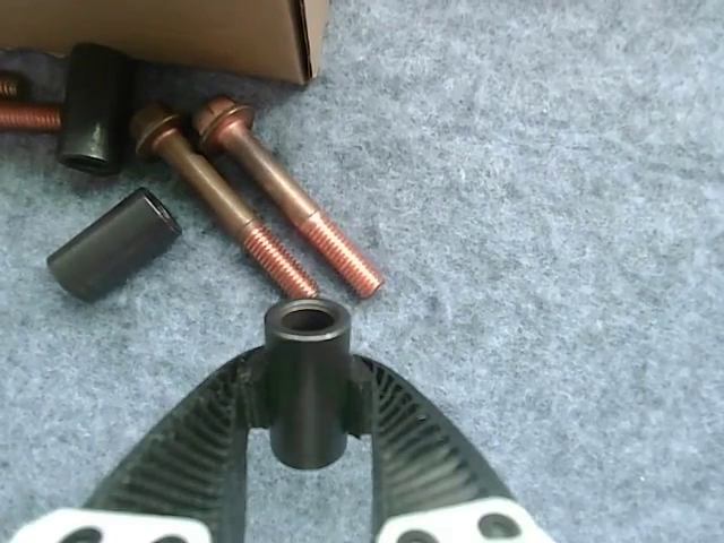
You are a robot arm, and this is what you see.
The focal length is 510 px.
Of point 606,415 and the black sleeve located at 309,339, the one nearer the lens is the black sleeve located at 309,339.
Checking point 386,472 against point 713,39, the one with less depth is point 386,472.
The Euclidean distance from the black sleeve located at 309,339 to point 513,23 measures 13 centimeters.
